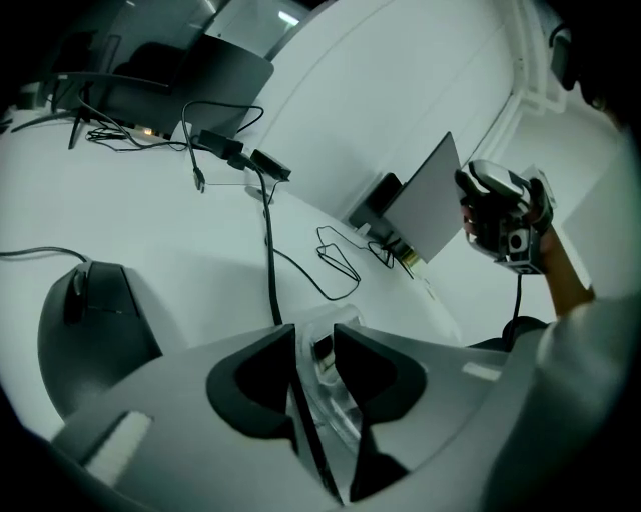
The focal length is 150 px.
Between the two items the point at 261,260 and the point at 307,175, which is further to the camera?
the point at 307,175

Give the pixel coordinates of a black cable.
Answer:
(270, 285)

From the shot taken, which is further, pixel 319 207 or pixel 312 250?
pixel 319 207

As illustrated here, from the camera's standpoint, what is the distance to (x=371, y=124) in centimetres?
42.6

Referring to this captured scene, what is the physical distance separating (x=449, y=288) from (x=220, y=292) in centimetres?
138.2

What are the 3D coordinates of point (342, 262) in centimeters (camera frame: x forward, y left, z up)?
(29.9, -4.7, -1.7)

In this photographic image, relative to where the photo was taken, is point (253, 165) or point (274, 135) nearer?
point (253, 165)

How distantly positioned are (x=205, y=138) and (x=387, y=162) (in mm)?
640

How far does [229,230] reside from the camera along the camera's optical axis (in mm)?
167

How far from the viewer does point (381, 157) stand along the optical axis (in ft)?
1.743

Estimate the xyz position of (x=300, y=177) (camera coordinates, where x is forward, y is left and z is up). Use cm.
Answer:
(48.8, 6.1, 26.5)

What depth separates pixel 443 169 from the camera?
378 millimetres

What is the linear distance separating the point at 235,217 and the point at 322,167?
0.411 m

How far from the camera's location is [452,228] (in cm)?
64.0

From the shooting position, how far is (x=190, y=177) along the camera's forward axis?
184 millimetres

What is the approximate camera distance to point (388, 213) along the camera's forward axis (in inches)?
17.23

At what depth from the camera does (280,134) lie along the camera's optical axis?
37.2 cm

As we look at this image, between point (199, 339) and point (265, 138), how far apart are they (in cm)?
49.5
